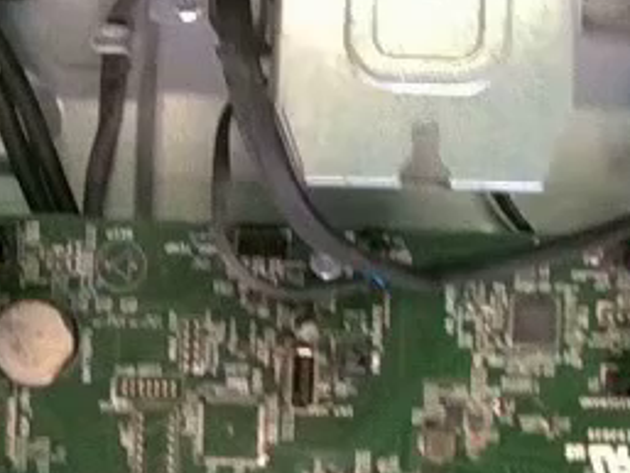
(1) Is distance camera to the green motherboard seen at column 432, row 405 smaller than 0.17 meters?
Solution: no
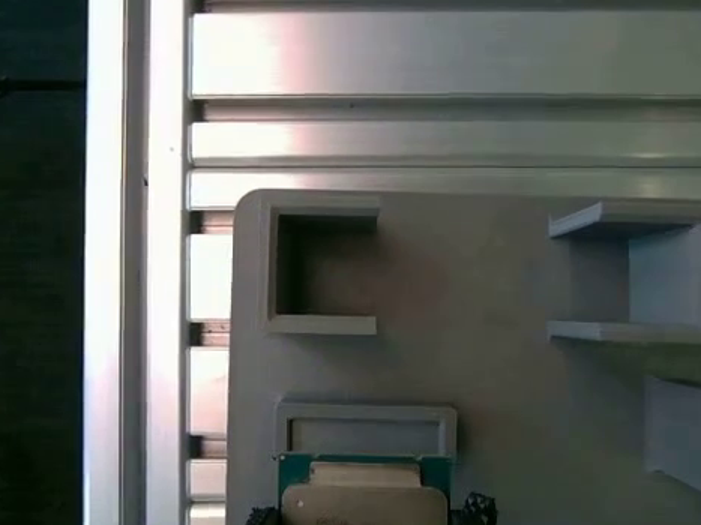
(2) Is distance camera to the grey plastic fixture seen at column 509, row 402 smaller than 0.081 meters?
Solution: no
